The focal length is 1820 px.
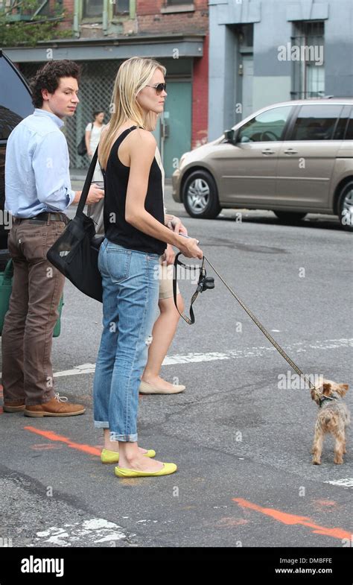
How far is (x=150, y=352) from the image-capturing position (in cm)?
1193

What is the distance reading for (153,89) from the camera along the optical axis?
336 inches

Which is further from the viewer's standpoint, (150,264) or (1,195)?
(1,195)

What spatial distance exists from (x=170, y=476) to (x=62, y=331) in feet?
19.9

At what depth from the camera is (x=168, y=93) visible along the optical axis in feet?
156

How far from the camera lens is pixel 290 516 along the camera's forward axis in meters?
7.83

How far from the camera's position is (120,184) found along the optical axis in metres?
8.53

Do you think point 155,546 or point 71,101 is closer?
point 155,546

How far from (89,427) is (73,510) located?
7.58 ft

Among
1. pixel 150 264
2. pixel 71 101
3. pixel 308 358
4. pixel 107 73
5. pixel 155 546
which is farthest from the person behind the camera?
pixel 107 73

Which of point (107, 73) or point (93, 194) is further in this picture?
point (107, 73)

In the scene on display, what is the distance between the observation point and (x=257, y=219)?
3083 centimetres

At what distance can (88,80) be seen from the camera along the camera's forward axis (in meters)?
50.6

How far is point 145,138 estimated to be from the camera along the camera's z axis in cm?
837

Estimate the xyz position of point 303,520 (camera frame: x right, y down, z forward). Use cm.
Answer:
(54, 97, 775)

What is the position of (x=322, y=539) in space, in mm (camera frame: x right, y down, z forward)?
(590, 1002, 7365)

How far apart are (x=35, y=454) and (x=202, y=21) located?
37.2 meters

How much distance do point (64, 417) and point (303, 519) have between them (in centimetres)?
312

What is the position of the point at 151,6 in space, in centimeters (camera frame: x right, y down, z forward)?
(-65, -747, 4750)

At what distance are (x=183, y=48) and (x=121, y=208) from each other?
37.3 metres

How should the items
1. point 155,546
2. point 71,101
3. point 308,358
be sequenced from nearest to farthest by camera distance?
point 155,546
point 71,101
point 308,358

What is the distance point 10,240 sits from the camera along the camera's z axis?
34.6 feet

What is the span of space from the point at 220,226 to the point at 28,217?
1748 cm
